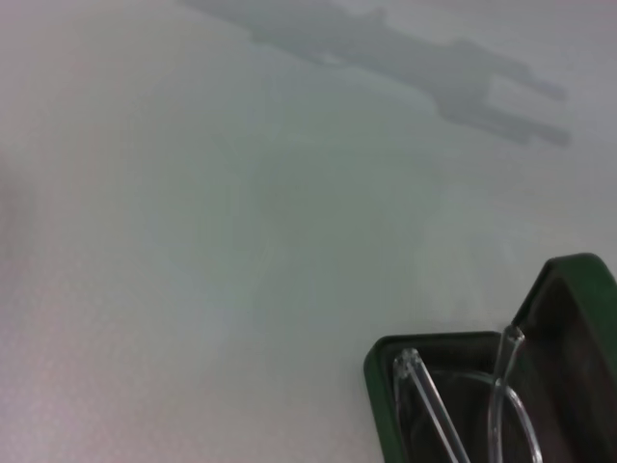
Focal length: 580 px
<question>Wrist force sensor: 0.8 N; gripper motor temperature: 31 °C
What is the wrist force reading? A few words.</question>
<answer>0.8 N</answer>
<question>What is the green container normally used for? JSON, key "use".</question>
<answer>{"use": "storing things"}</answer>
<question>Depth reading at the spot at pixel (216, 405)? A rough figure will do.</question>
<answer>Around 220 millimeters.</answer>
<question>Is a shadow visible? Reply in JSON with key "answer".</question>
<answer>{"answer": "yes"}</answer>
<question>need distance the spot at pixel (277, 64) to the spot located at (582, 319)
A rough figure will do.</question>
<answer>Around 237 millimeters.</answer>
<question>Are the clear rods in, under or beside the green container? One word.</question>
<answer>In</answer>
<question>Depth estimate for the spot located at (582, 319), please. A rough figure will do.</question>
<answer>Around 190 millimeters.</answer>
